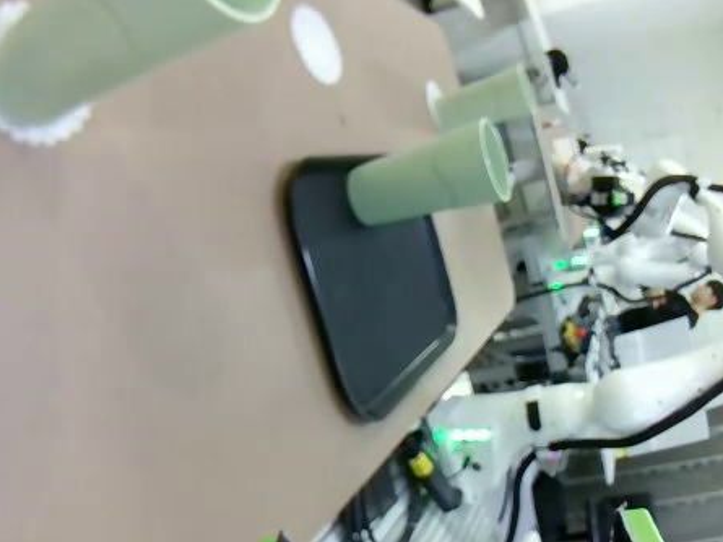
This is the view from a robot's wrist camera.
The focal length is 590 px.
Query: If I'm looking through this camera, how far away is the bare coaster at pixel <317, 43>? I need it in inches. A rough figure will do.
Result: 26 inches or so.
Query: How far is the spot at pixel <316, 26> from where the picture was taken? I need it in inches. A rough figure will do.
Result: It's roughly 26 inches from the lens.
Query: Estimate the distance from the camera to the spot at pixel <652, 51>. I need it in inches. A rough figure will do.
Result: I'd say 154 inches.
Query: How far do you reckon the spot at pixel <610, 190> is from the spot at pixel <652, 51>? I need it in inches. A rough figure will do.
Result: They're about 142 inches apart.
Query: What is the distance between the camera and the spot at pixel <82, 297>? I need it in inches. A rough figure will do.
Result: About 13 inches.
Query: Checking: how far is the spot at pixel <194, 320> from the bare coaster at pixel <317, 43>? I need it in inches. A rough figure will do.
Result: Best guess: 15 inches.
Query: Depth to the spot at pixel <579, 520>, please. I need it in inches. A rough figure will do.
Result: Depth: 125 inches.
